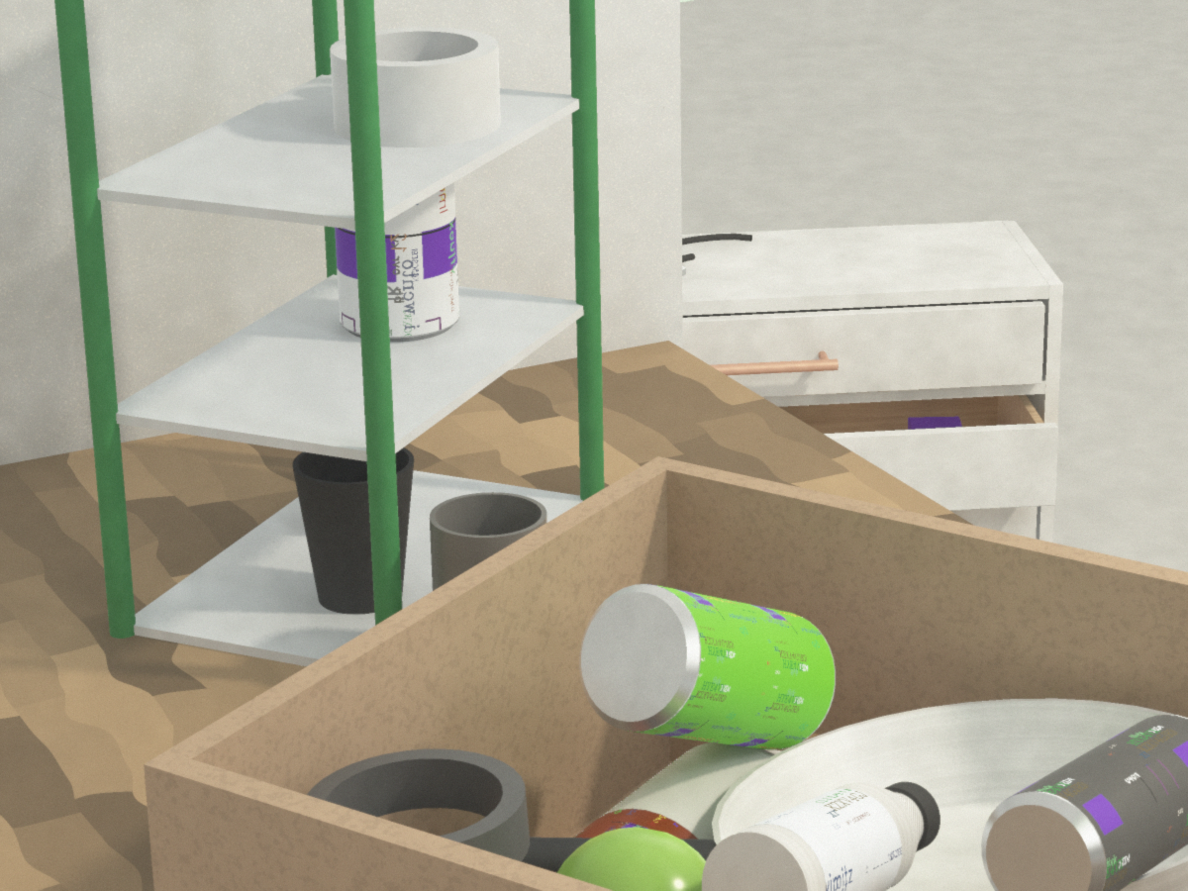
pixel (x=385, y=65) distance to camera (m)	1.67
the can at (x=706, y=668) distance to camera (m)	1.28
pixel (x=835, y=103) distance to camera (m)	5.46
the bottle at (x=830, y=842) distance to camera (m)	1.14
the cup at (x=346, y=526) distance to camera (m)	1.70
